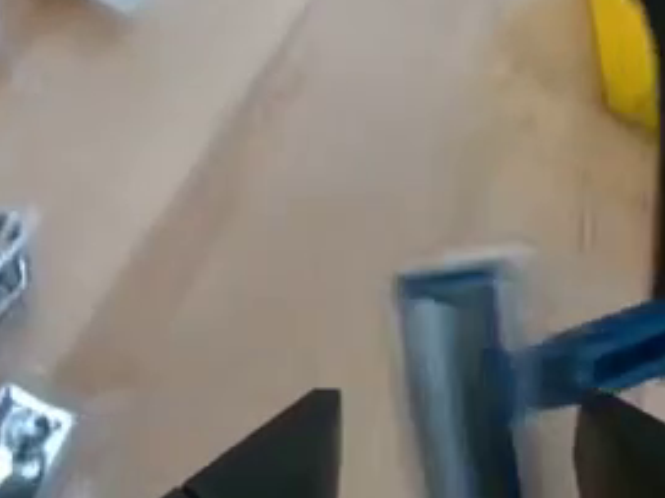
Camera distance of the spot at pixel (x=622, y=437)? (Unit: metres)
0.085m
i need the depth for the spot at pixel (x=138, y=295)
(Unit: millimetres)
176mm
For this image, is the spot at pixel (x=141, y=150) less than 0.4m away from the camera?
yes
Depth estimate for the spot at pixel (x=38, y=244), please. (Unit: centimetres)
17.3cm
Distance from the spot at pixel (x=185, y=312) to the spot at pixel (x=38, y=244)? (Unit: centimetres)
3.3cm
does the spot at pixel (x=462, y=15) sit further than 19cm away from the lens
yes
